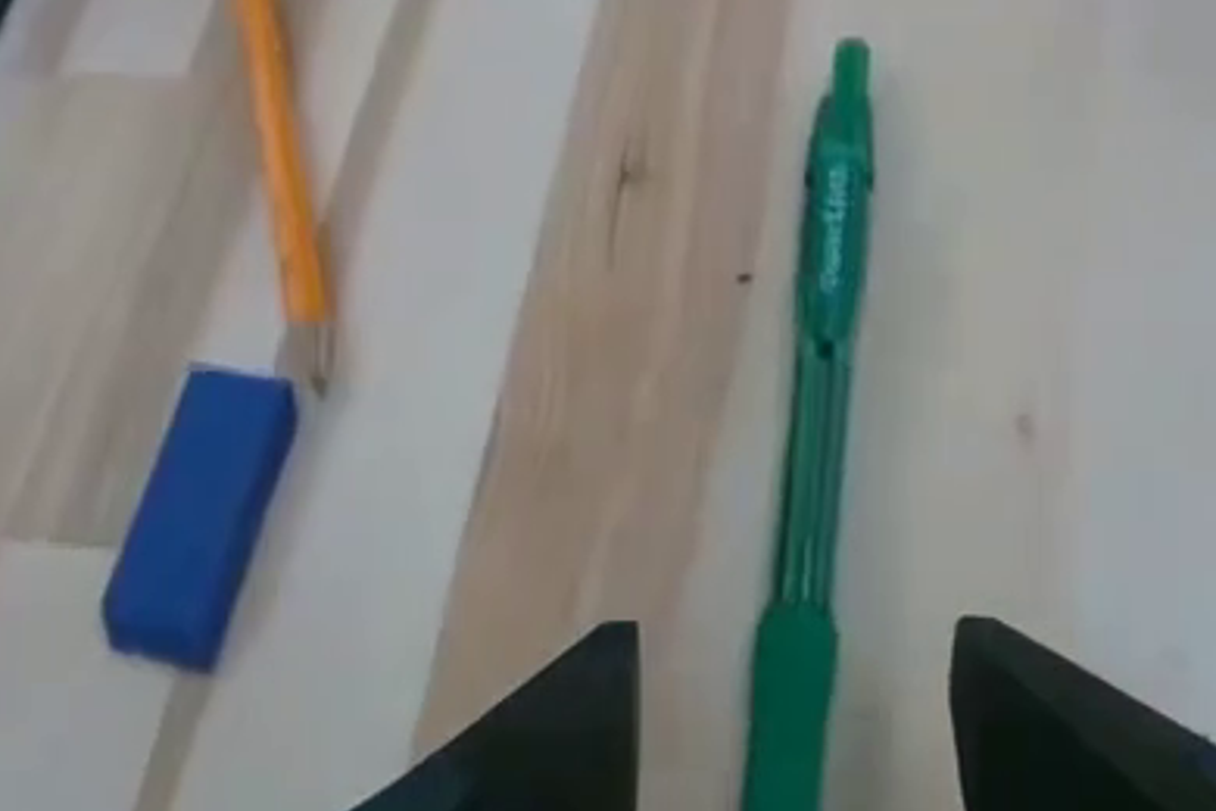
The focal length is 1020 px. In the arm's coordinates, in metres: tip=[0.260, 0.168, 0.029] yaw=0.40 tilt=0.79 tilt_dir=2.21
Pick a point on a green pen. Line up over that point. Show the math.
Green pen: pixel (799, 531)
Going straight down, the gripper lands at: (810, 710)
Error right in the image ≈ -0.001 m
Error up in the image ≈ 0.026 m
Image right, in the arm's axes = (cos(yaw), sin(yaw)) = (cos(0.40), sin(0.40)) = (0.921, 0.389)
Image up, in the arm's axes = (-sin(yaw), cos(yaw)) = (-0.389, 0.921)
Move = error right * image right + error up * image up = -0.001 * (0.921, 0.389) + 0.026 * (-0.389, 0.921) = (-0.011, 0.024) m
Goal = tip + move = (0.260, 0.168) + (-0.011, 0.024) = (0.249, 0.192) m
Length of the move = sqrt((-0.011)^2 + 0.024^2) = 0.026 m
Lined up before moving (within 0.02 m)? 0.026 >= 0.02, so no
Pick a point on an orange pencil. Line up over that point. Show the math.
Orange pencil: pixel (272, 141)
Going straight down, the gripper lands at: (810, 710)
Error right in the image ≈ -0.097 m
Error up in the image ≈ 0.110 m
Image right, in the arm's axes = (cos(yaw), sin(yaw)) = (cos(0.40), sin(0.40)) = (0.921, 0.389)
Image up, in the arm's axes = (-sin(yaw), cos(yaw)) = (-0.389, 0.921)
Move = error right * image right + error up * image up = -0.097 * (0.921, 0.389) + 0.110 * (-0.389, 0.921) = (-0.132, 0.064) m
Goal = tip + move = (0.260, 0.168) + (-0.132, 0.064) = (0.128, 0.232) m
Length of the move = sqrt((-0.132)^2 + 0.064^2) = 0.147 m
Lined up before moving (within 0.02 m)? 0.147 >= 0.02, so no
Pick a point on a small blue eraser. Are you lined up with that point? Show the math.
Small blue eraser: pixel (201, 513)
Going straight down, the gripper lands at: (810, 710)
Error right in the image ≈ -0.096 m
Error up in the image ≈ 0.034 m
Image right, in the arm's axes = (cos(yaw), sin(yaw)) = (cos(0.40), sin(0.40)) = (0.921, 0.389)
Image up, in the arm's axes = (-sin(yaw), cos(yaw)) = (-0.389, 0.921)
Move = error right * image right + error up * image up = -0.096 * (0.921, 0.389) + 0.034 * (-0.389, 0.921) = (-0.102, -0.006) m
Goal = tip + move = (0.260, 0.168) + (-0.102, -0.006) = (0.158, 0.162) m
Length of the move = sqrt((-0.102)^2 + (-0.006)^2) = 0.102 m
Lined up (within 0.02 m)? 0.102 >= 0.02, so no
